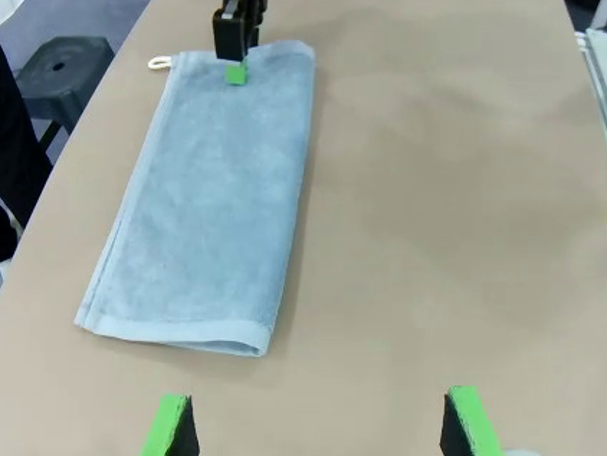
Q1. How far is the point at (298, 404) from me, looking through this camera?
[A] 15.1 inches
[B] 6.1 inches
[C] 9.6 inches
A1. [A]

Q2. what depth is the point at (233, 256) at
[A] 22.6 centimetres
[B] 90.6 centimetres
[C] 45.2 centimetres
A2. [C]

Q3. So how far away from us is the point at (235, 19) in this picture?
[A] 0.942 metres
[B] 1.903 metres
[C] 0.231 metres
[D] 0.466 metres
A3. [D]

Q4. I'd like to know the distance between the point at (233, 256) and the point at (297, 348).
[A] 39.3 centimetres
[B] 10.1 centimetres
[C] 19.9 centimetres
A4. [B]

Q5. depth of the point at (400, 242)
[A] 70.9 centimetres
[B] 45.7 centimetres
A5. [B]

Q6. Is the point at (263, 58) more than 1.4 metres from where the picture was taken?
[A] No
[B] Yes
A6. [A]

